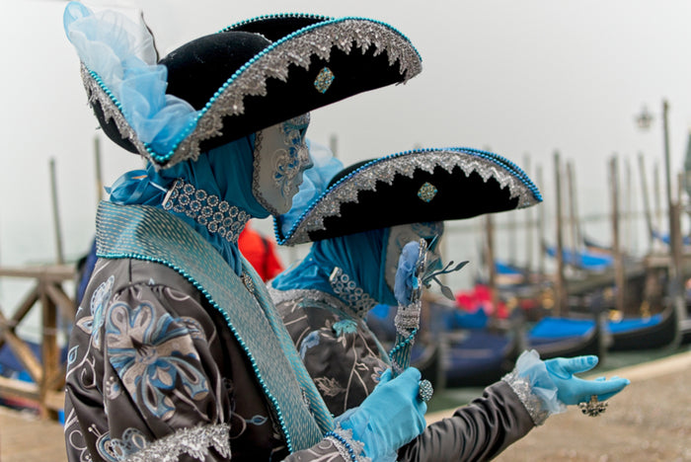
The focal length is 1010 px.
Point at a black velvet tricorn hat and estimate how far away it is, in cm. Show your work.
Location: (263, 76)
Edges: (97, 117), (408, 40)
Size in pixels = sqrt((408 - 97)^2 + (117 - 40)^2) = 320 px
Real size: about 41.6 cm
Distance from the camera = focal length * real size / size in pixels = 1010 * 41.6 / 320 = 131.3 cm
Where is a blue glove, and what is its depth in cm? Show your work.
Location: (577, 385)
Edges: (547, 371), (621, 390)
Size in pixels = sqrt((621 - 547)^2 + (390 - 371)^2) = 76 px
Real size: about 11.9 cm
Distance from the camera = focal length * real size / size in pixels = 1010 * 11.9 / 76 = 158.1 cm
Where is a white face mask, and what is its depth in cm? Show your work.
Location: (280, 164)
Edges: (268, 211), (291, 118)
Size in pixels = sqrt((291 - 268)^2 + (211 - 118)^2) = 96 px
Real size: about 13.2 cm
Distance from the camera = focal length * real size / size in pixels = 1010 * 13.2 / 96 = 138.9 cm
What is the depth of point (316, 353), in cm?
175.4
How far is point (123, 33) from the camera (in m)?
1.321
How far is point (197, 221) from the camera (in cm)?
136.9
